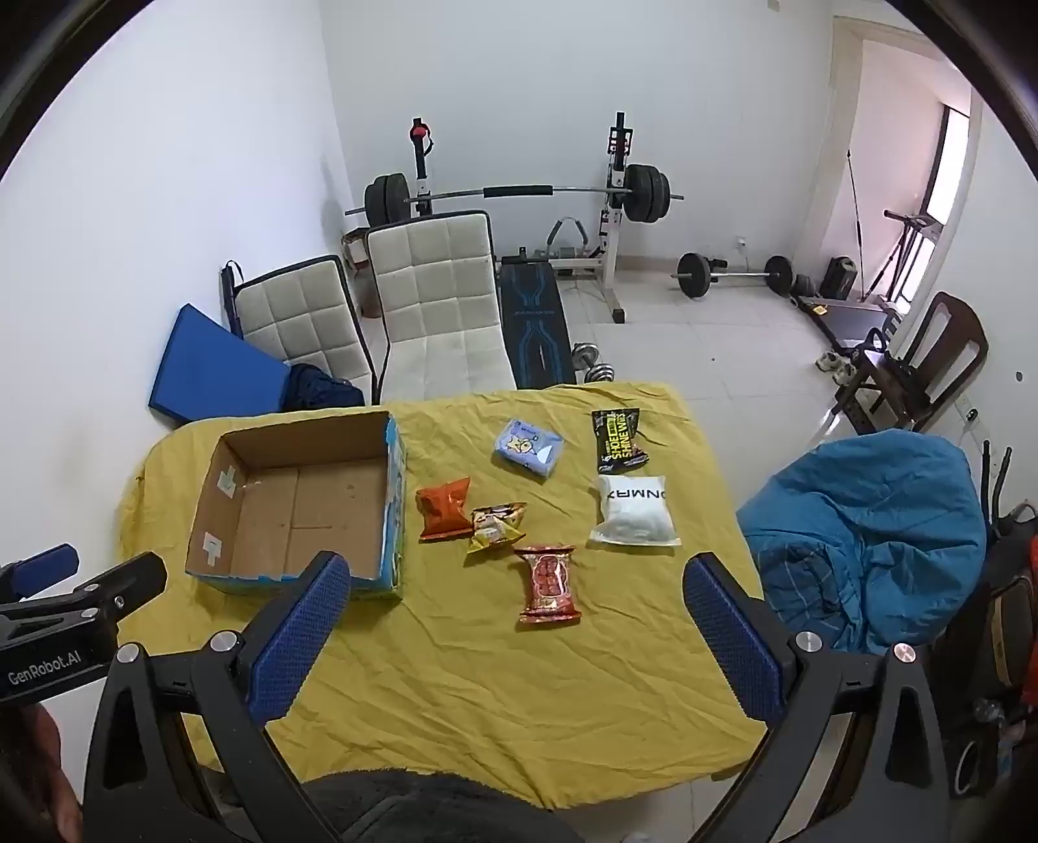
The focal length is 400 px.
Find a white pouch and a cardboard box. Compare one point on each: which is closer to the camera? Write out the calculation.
White pouch: at (636, 516), depth ≈ 51.9 cm
Cardboard box: at (293, 490), depth ≈ 59.4 cm
Depths: 51.9 < 59.4
Closer: white pouch
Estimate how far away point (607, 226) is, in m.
1.91
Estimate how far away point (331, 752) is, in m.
0.36
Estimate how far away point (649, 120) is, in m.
1.53
